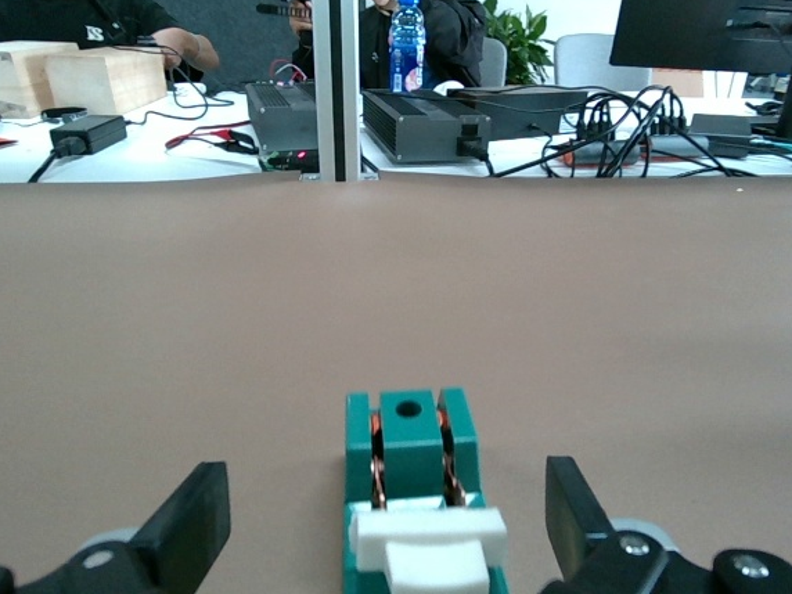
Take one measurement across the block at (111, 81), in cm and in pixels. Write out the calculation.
Real size ≈ 18.2 cm
Opposite edges: (50, 81), (164, 81)
Size in pixels = 164 − 50 = 114 px
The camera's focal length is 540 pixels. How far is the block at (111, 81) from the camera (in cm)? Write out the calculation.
Depth = focal length × real size ÷ size in pixels = 540 × 18.2 ÷ 114 = 86.2 cm
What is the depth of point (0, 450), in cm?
21.1
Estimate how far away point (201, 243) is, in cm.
39.9
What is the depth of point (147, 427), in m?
0.225
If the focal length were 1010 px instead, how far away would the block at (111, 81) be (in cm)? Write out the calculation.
Depth = focal length × real size ÷ size in pixels = 1010 × 18.2 ÷ 114 = 161.2 cm
